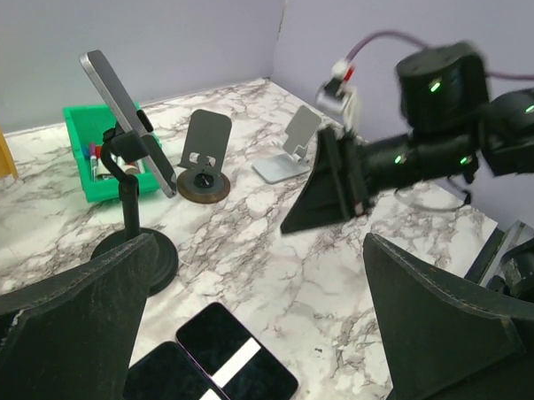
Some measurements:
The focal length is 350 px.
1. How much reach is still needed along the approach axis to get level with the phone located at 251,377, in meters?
The phone located at 251,377: 0.013 meters.
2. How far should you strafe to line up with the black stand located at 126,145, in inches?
4.9 inches left, roughly.
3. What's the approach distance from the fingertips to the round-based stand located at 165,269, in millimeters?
Close to 142 millimeters.
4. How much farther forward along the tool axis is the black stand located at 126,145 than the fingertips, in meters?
Close to 0.148 meters.
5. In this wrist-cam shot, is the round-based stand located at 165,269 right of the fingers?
Nope
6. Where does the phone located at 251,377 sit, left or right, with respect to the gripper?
Left, I think.
